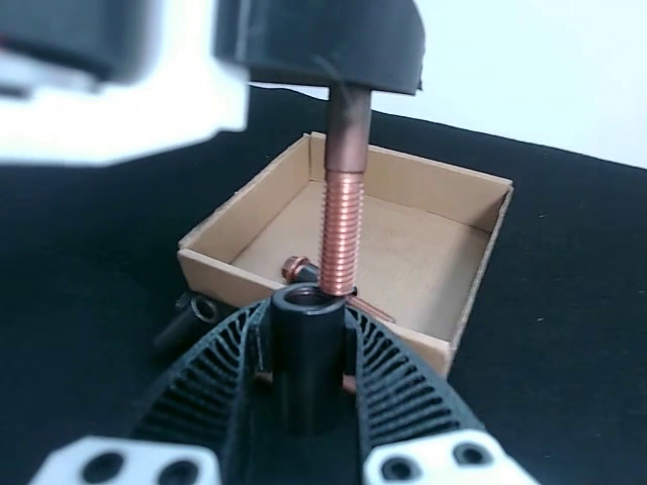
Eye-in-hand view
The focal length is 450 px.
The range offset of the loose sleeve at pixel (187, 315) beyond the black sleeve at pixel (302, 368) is 0.118 m.
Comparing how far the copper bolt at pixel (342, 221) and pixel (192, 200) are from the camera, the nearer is the copper bolt at pixel (342, 221).
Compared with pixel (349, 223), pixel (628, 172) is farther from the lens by 0.276 m.
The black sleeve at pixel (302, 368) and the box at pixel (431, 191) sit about 0.235 m from each other.
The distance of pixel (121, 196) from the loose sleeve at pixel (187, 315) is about 0.163 m.
